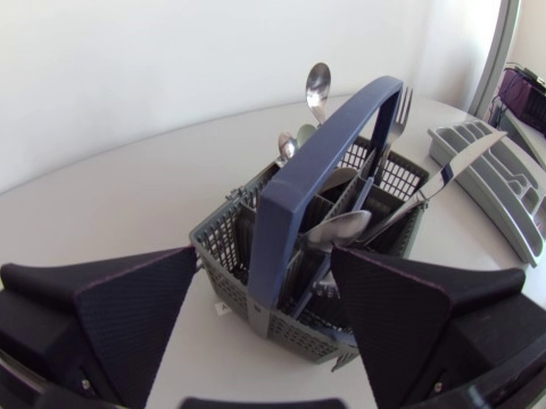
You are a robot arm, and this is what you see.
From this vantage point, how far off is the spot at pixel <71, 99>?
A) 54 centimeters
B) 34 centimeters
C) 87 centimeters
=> B
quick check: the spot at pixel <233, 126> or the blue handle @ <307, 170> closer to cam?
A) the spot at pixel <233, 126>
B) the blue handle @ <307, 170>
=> B
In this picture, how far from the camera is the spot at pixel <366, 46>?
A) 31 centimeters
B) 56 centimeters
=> B
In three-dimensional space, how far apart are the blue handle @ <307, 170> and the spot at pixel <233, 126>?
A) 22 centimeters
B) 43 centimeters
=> B
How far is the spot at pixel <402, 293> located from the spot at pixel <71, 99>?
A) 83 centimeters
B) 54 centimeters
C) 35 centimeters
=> B
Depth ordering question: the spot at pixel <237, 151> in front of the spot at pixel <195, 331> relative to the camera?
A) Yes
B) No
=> B
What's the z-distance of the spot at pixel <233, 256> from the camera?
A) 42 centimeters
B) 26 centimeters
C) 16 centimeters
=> B
